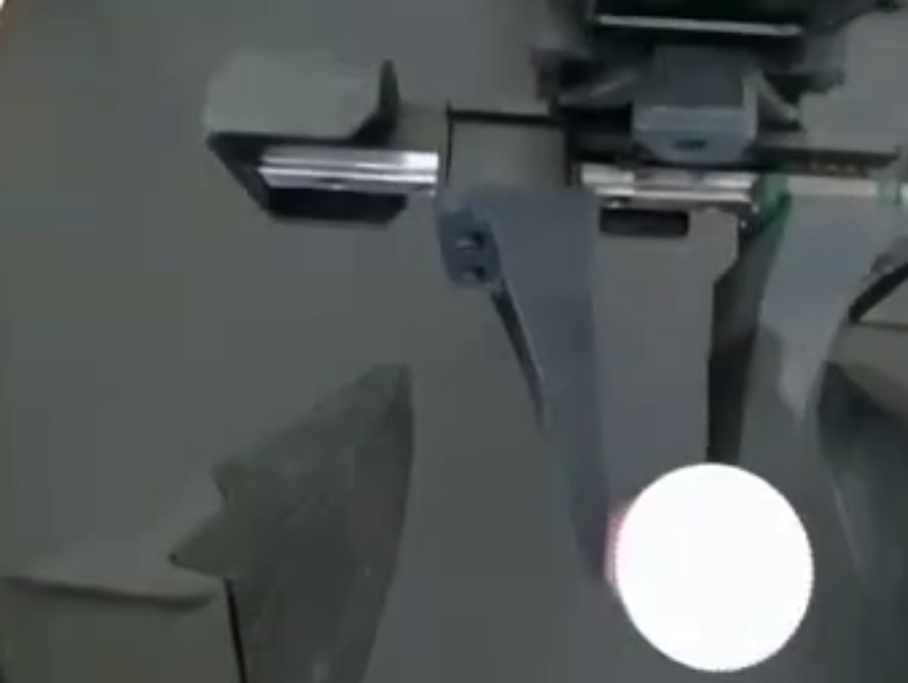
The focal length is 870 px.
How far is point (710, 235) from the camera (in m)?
0.473
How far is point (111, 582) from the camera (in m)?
0.055
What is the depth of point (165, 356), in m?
0.419
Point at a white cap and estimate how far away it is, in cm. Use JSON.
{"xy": [707, 536], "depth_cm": 11.9}
